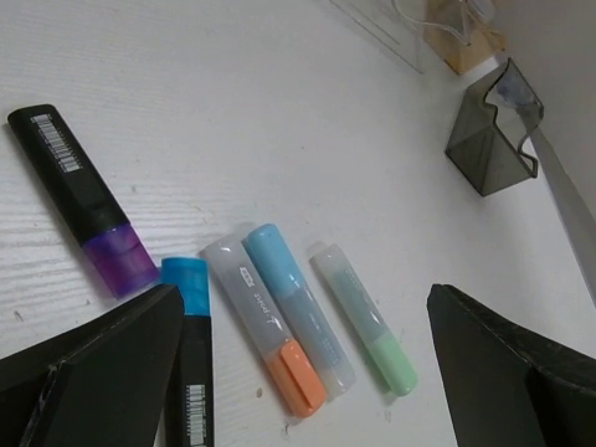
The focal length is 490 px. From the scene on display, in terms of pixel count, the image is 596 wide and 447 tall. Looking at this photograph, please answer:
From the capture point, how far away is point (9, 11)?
0.271 meters

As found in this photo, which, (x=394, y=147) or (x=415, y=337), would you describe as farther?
(x=394, y=147)

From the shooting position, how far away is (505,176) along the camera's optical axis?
1.669ft

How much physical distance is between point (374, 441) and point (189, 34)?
1.012 feet

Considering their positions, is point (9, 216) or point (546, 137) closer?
point (9, 216)

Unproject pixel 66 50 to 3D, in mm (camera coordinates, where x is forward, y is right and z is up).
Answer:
(284, -131, 98)

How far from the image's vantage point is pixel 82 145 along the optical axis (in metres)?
0.268

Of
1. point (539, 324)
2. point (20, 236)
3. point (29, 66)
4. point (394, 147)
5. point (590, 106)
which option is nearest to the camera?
point (20, 236)

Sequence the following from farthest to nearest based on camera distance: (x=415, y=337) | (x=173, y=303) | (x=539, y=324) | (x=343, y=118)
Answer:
(x=539, y=324) → (x=343, y=118) → (x=415, y=337) → (x=173, y=303)

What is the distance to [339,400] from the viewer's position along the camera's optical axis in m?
0.314

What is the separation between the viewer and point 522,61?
0.783 m

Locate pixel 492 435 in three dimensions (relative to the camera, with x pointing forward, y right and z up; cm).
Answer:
(9.1, 3.8, -4.1)

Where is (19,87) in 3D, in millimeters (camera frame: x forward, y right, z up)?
(259, -144, 70)

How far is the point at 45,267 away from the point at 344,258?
0.190 metres

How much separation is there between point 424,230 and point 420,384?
0.472 ft

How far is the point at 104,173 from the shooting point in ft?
0.888

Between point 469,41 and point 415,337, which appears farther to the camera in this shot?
point 469,41

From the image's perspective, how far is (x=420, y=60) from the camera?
567mm

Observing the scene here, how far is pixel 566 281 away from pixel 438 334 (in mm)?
575

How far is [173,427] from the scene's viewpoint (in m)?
0.233

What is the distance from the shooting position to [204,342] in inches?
9.97

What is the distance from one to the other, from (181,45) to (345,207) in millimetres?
167
